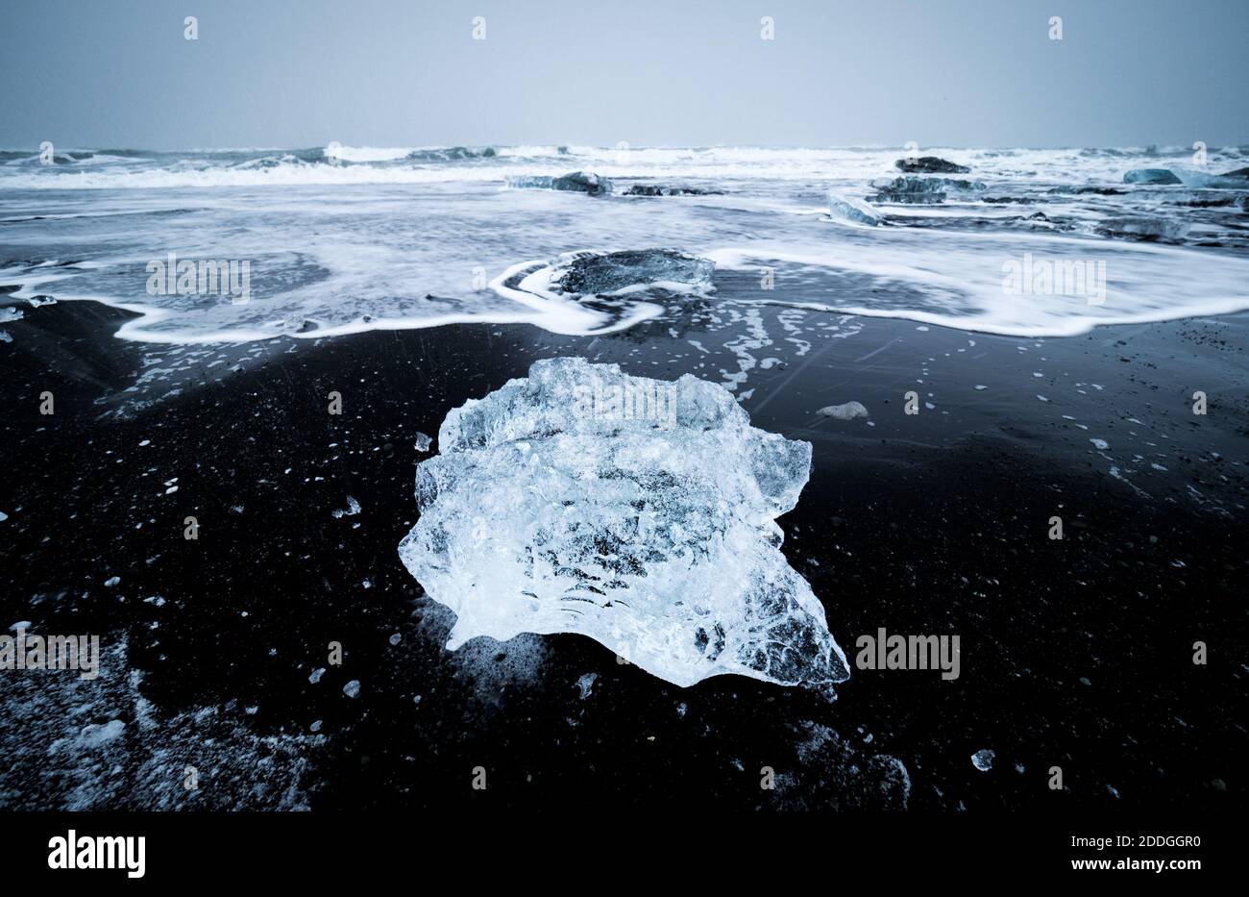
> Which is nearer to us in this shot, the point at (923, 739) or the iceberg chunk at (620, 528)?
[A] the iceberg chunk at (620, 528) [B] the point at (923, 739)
[B]
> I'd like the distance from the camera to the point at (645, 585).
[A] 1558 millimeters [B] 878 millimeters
[B]
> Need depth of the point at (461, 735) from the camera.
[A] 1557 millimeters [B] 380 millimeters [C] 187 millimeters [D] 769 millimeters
[D]
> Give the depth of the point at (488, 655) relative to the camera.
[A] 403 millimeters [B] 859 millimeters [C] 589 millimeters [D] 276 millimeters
[B]
